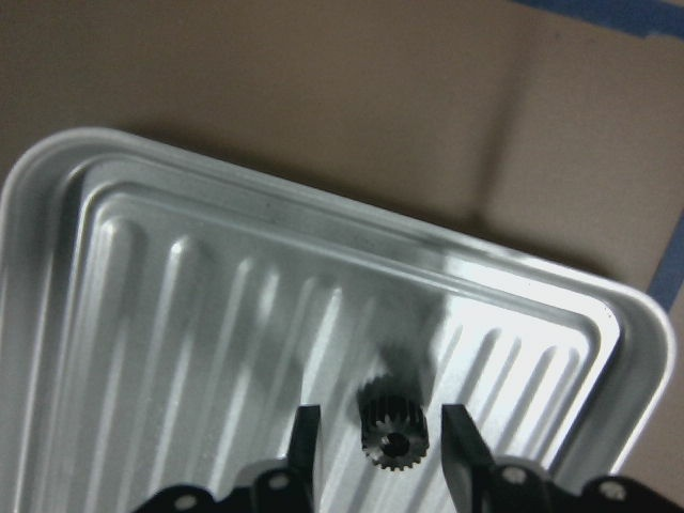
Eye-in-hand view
### From the wrist cam's point of view, where is the ribbed silver tray @ (x=190, y=296) relative to the gripper's aim, horizontally and vertically in m?
0.058 metres to the left, 0.046 metres up

### How far are the fingers' ends from the small dark toothed gear @ (x=395, y=442) in m?
0.006 metres

